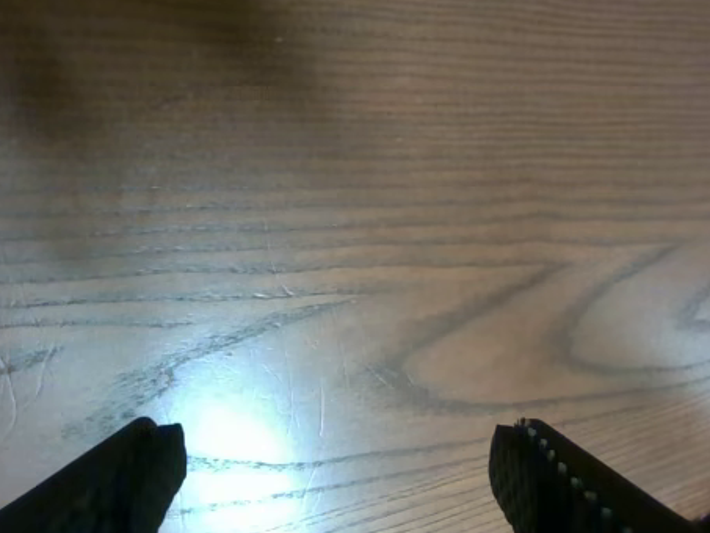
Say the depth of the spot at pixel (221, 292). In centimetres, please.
Seen from the camera, the spot at pixel (221, 292) lies at a depth of 18.7 centimetres.
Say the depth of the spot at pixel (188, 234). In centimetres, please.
Seen from the camera, the spot at pixel (188, 234) lies at a depth of 17.7 centimetres.
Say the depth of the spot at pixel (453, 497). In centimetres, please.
Seen from the camera, the spot at pixel (453, 497) lies at a depth of 25.7 centimetres.
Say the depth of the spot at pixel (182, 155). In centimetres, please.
Seen from the camera, the spot at pixel (182, 155) lies at a depth of 17.1 centimetres.
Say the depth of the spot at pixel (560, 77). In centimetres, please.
Seen from the camera, the spot at pixel (560, 77) lies at a depth of 22.5 centimetres.
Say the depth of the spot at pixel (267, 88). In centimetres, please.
Seen from the camera, the spot at pixel (267, 88) lies at a depth of 17.7 centimetres.
